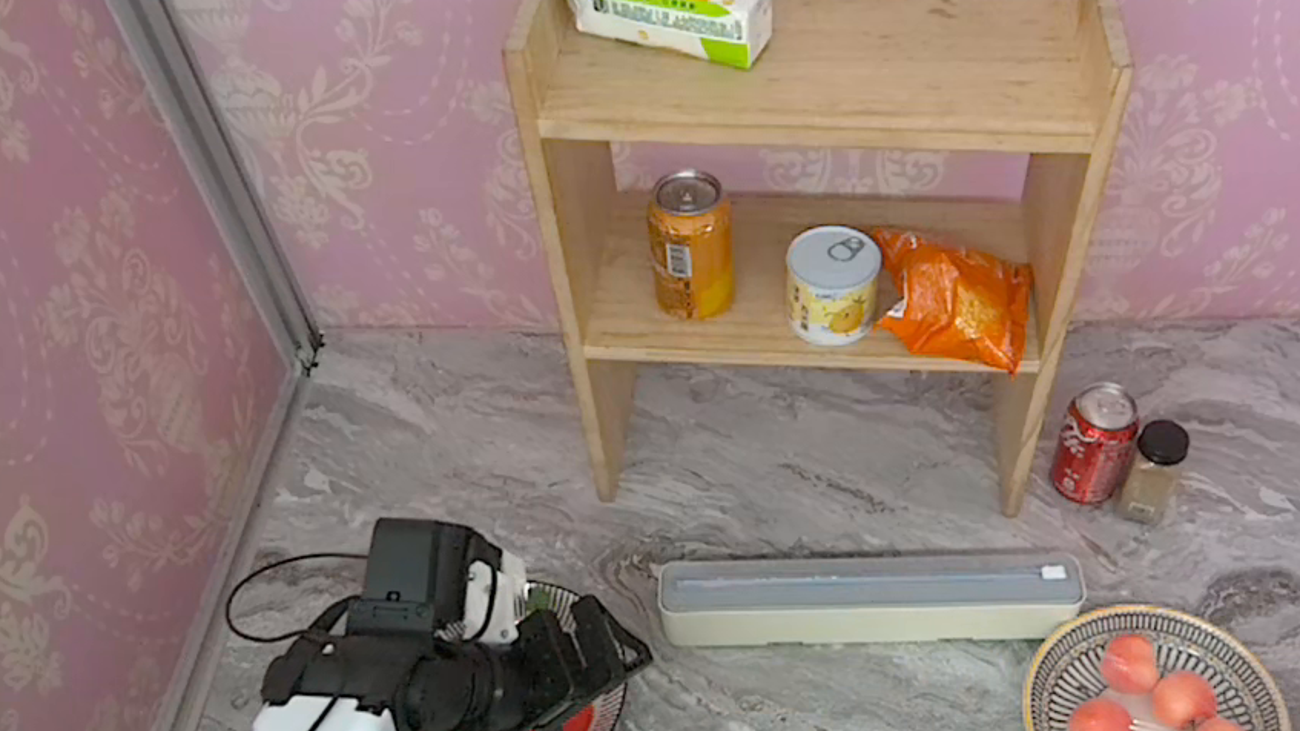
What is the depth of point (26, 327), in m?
0.834
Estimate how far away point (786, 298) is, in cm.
92.0
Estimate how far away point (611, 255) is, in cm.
99.6
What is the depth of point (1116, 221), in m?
1.151
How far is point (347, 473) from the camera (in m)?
1.119
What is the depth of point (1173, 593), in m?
1.030
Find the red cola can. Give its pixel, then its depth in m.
(1093, 450), 1.026 m
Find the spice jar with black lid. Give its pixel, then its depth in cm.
(1150, 495), 104.0 cm
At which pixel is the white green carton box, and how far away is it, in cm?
(722, 17), 77.3 cm
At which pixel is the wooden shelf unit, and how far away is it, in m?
(826, 172), 1.105 m
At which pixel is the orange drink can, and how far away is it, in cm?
(689, 226), 86.6 cm
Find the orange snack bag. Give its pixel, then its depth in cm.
(952, 301), 89.1 cm
